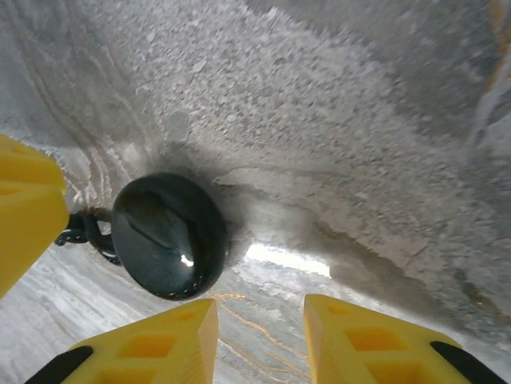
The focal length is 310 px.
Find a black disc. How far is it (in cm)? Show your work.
Location: (169, 231)
Edge pixels: (123, 188), (215, 280)
Span in the image = √((215 - 123)² + (280 - 188)²) = 130 px
Actual span ≈ 4.6 cm
Depth = focal length · actual span / span in the image = 310 · 4.6 / 130 = 11.0 cm
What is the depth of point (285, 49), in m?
0.090
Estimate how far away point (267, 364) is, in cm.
12.9
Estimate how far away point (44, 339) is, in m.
0.227
